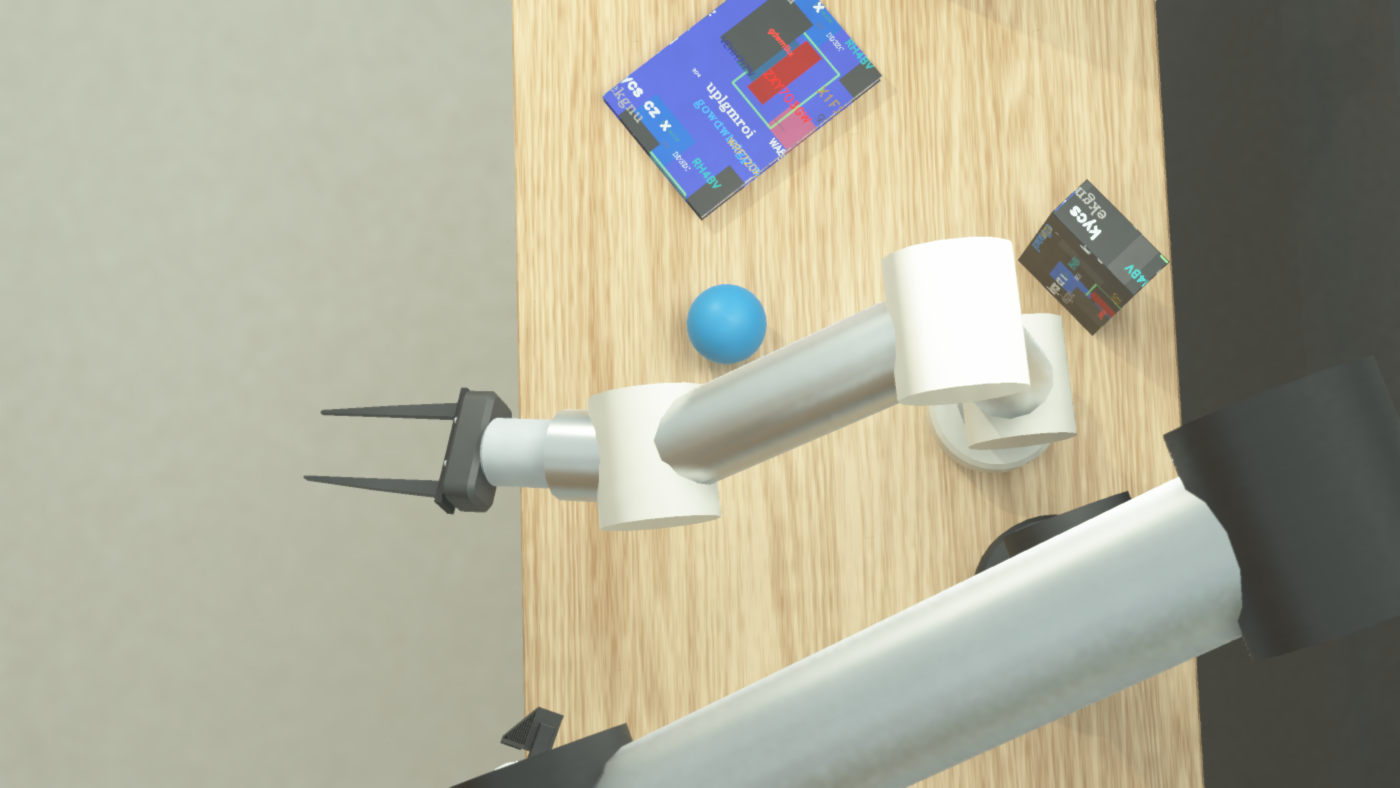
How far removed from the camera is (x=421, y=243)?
8.770ft

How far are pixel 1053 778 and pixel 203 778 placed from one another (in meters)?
1.185

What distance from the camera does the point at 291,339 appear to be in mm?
2655

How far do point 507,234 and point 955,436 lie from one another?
101.2 cm

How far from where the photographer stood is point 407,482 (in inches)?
62.47

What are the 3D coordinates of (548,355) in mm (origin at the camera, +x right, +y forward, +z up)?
(-128, 1840, 32)

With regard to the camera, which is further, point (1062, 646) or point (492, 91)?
point (492, 91)

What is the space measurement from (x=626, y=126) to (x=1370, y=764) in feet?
2.680

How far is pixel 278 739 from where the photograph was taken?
2584 millimetres

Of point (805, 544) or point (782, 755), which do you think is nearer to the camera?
point (782, 755)

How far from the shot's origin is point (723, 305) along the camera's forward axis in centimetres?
178.1

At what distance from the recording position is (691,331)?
179.6 cm

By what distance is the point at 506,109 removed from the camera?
2.698 meters

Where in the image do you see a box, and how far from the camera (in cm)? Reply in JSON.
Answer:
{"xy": [1091, 257], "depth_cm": 168.2}

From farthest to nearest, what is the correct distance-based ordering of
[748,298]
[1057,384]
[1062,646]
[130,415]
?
[130,415] > [748,298] > [1057,384] > [1062,646]

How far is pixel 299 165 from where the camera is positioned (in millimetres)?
2687

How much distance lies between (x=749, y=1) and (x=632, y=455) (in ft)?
1.774

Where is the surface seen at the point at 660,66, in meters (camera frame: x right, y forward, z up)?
(-0.034, 1.862, 0.279)
